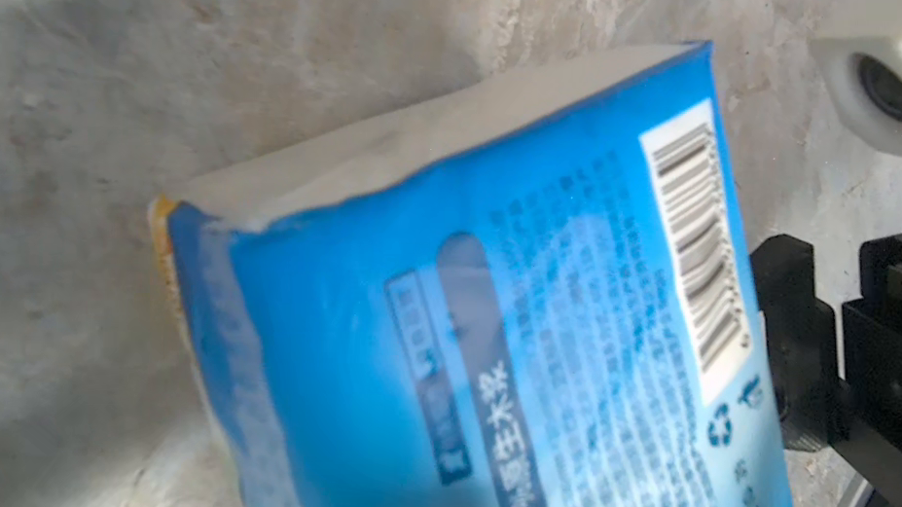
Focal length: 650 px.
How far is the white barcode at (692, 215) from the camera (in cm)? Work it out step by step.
Real size ~ 4.7 cm
Endpoints: (675, 117), (722, 388)
Size in pixels = sqrt((722 - 675)**2 + (388 - 117)**2) = 275 px
Distance = focal length * real size / size in pixels = 650 * 4.7 / 275 = 11.1 cm
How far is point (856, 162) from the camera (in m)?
0.319
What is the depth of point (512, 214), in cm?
9.4
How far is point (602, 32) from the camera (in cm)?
20.0
